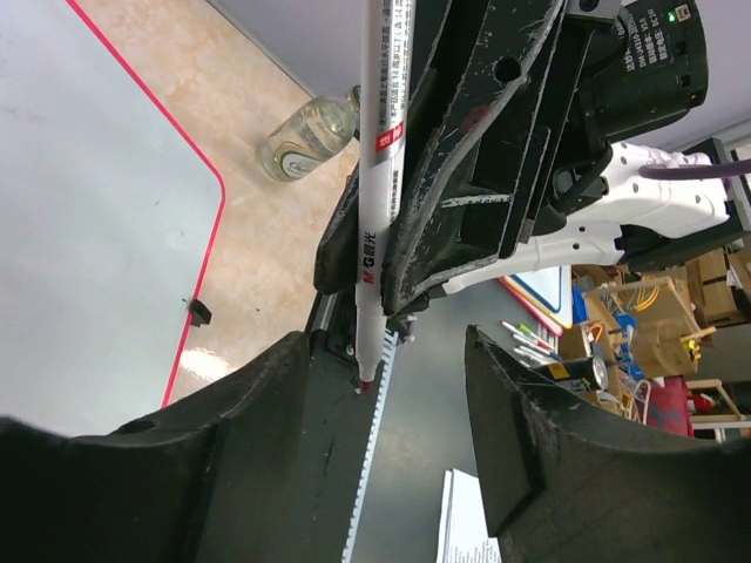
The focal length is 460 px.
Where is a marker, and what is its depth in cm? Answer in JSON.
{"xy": [384, 85], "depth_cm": 9.4}
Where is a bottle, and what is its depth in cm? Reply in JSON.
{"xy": [319, 129], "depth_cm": 50.8}
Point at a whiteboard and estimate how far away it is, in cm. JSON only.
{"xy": [113, 199], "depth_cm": 35.4}
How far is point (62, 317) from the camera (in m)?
0.31
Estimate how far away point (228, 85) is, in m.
0.58
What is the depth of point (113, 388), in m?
0.35
